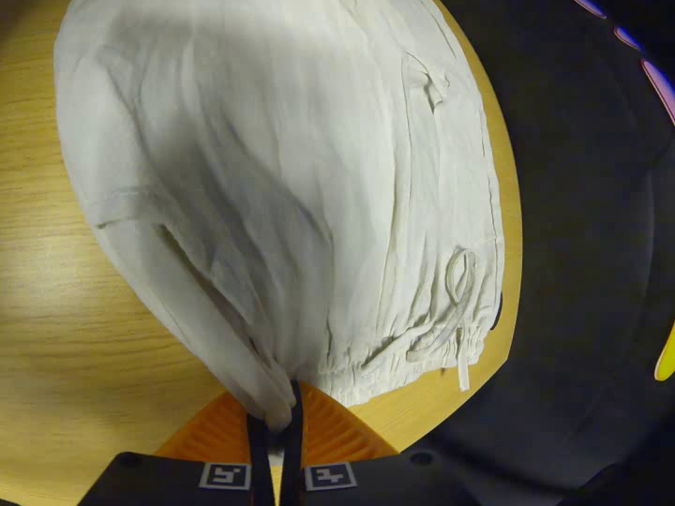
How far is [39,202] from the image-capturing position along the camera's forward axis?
0.069 metres

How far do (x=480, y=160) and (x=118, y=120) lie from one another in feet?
1.025

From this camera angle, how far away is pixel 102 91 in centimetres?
7.0

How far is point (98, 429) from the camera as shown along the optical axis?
8.2cm

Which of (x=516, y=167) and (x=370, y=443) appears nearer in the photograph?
(x=370, y=443)

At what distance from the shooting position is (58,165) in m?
0.073

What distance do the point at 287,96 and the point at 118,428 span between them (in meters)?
0.200

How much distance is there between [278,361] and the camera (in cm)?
12.2

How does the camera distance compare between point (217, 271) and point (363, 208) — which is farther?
point (363, 208)

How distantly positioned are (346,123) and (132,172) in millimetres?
112

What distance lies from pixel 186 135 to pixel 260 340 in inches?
3.84

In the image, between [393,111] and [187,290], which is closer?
[187,290]

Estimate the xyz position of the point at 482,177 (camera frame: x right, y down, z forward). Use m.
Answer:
(0.154, -0.085, 0.277)

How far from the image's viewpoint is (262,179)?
0.116 m

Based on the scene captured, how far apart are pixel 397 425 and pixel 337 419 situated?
215 millimetres

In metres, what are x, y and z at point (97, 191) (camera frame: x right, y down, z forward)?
(-0.079, -0.024, 0.074)

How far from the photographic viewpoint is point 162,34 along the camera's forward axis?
0.272ft

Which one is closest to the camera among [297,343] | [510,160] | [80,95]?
[80,95]

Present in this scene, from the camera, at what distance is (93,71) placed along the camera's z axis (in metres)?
0.066

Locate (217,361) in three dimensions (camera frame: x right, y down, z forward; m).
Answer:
(-0.042, 0.046, 0.097)

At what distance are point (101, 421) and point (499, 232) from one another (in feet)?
1.217

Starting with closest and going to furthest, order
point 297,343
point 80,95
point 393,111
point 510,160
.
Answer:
point 80,95
point 297,343
point 393,111
point 510,160

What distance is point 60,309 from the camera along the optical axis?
3.02 inches
